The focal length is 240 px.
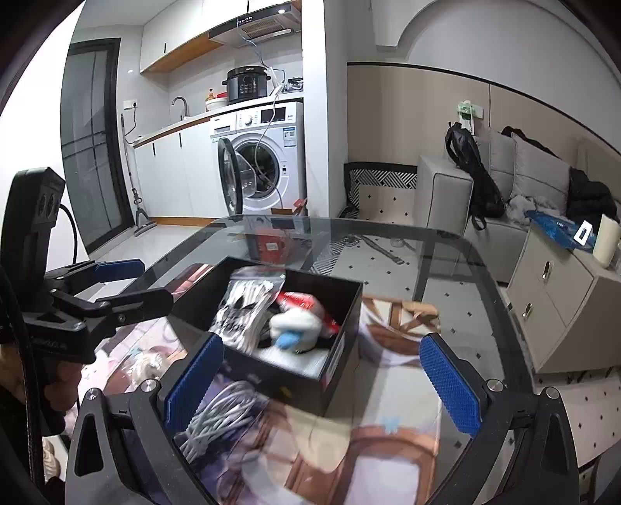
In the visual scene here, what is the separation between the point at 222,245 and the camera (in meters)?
0.497

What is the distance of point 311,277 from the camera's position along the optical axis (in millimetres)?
253

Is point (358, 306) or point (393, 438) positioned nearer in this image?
point (393, 438)

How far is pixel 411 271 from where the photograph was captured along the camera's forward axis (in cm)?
40.7

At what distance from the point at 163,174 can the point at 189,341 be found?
2.058 meters

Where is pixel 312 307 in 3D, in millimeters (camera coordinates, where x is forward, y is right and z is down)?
(221, -9, 36)

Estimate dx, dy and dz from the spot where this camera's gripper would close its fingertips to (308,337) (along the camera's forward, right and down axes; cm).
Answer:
(5.8, -1.2, 1.9)

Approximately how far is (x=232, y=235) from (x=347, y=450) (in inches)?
19.98

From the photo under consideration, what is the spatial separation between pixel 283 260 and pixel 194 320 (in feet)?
0.754

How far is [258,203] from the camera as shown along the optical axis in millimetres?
1357

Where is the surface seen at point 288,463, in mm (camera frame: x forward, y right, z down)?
(148, -28, 162)

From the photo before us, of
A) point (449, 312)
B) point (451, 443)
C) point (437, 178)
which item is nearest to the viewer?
point (451, 443)

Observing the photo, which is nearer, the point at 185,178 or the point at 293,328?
the point at 293,328

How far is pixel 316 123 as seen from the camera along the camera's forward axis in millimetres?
1074

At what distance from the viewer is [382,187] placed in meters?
1.650

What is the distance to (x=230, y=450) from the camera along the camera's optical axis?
153mm

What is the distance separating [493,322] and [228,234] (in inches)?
22.47

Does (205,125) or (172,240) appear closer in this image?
(205,125)

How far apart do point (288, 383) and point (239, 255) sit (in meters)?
0.340

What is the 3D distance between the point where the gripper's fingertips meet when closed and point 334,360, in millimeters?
57

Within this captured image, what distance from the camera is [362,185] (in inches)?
66.23

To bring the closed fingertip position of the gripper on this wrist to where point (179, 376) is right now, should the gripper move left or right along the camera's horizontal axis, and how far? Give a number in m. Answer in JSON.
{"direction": "left", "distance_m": 0.052}

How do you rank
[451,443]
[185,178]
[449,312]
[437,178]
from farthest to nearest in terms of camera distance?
[185,178] > [437,178] > [449,312] > [451,443]

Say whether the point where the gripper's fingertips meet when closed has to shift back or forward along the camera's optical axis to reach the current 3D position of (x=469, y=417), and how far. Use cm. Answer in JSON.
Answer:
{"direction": "back", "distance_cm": 7.4}

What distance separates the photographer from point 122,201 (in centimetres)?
161.2

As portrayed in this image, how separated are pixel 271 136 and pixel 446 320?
1236 mm

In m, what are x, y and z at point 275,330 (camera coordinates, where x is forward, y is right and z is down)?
(0.182, -0.037, 0.049)
